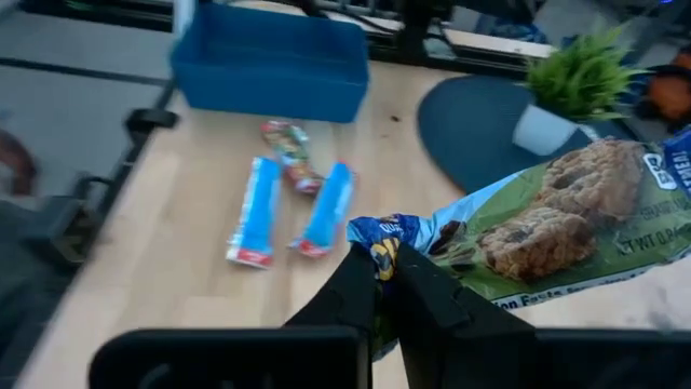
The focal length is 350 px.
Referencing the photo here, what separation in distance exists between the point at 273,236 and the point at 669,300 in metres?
0.435

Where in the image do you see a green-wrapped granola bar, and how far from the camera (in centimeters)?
[552, 220], 10.5 centimeters

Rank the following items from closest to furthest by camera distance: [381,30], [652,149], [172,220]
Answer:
[652,149] → [172,220] → [381,30]

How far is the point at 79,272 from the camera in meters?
0.305

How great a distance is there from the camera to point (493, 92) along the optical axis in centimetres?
61.3

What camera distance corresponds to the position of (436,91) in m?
0.586

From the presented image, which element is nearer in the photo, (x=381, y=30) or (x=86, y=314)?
(x=86, y=314)

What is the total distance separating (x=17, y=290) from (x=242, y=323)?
0.606ft

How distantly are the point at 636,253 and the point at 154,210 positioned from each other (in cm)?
38.3

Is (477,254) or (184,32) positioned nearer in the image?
(477,254)

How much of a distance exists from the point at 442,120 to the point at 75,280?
0.485m

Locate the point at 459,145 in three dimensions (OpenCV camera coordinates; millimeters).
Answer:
(160, -74, 499)

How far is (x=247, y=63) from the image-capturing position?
0.556 metres

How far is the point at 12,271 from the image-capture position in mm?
291

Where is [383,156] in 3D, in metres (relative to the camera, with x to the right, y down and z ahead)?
(0.048, -0.054, 0.466)

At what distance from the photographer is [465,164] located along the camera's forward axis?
472 mm

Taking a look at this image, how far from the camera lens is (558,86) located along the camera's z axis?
44.5 centimetres

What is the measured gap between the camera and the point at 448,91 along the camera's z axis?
0.591m

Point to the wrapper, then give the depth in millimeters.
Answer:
(379, 243), 100 millimeters
